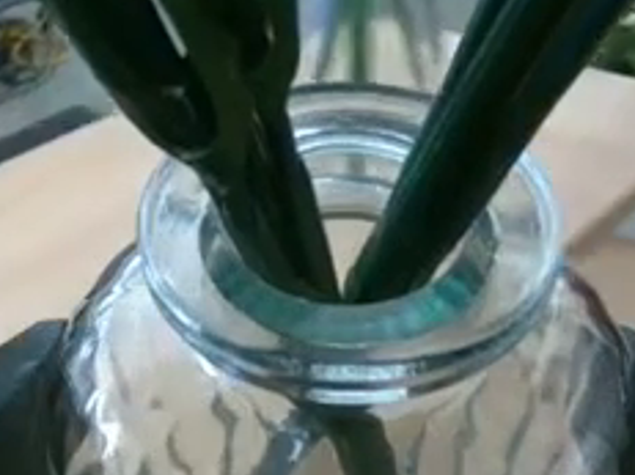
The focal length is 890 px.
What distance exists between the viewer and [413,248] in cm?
7.7

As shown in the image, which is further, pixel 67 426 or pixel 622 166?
pixel 622 166

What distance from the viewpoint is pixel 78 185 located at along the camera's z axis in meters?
0.331

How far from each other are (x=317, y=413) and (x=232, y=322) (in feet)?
0.035

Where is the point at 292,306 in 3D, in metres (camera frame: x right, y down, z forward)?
(-0.002, 0.006, 0.074)

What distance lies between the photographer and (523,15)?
67mm

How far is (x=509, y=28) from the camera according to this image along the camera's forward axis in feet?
0.221

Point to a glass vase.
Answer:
[328,432]

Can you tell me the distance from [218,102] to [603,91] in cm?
33.4

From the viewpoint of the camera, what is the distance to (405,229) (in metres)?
0.076

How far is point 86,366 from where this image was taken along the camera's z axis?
8.7 cm

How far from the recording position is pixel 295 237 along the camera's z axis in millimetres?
73

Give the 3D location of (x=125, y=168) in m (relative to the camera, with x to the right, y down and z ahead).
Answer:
(-0.075, -0.027, 0.340)

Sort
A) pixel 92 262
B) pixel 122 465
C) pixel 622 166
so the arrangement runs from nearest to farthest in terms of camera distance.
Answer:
1. pixel 122 465
2. pixel 92 262
3. pixel 622 166

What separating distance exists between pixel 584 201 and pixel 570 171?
19mm

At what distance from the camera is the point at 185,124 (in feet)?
0.212

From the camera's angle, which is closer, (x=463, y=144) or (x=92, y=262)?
(x=463, y=144)

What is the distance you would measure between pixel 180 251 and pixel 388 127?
28 millimetres
